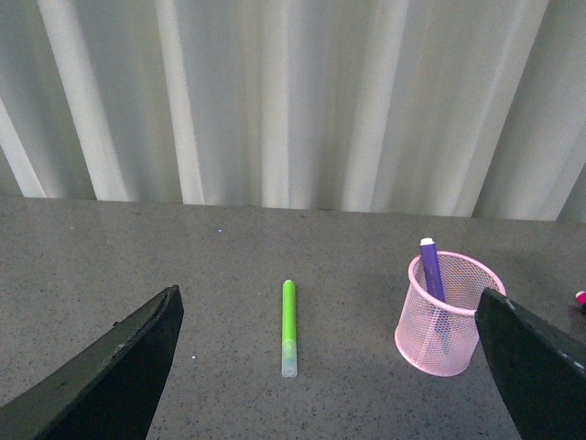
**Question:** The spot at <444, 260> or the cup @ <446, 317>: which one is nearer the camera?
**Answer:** The cup @ <446, 317>, it seems.

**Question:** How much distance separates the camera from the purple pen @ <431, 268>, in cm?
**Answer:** Maybe 37.1 centimetres.

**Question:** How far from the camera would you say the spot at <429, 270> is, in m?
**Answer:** The spot at <429, 270> sits about 0.372 metres away.

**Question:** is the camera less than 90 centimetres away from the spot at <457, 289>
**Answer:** Yep.

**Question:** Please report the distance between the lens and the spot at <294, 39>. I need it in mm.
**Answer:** 501 millimetres, roughly.

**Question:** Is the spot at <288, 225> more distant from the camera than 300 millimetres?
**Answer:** Yep.

